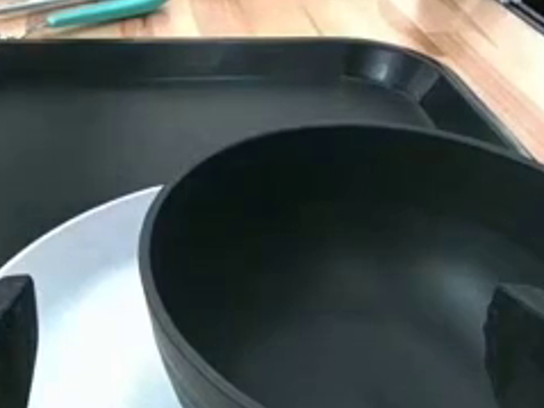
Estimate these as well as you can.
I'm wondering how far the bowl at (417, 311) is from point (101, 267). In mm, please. They're about 122 mm apart.
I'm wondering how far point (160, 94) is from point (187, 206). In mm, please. They're about 256 mm apart.
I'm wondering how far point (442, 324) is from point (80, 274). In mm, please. They're about 137 mm apart.
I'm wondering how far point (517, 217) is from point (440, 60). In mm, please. They're about 316 mm apart.
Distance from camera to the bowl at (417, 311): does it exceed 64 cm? Nope.
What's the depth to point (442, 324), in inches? 11 in, roughly.
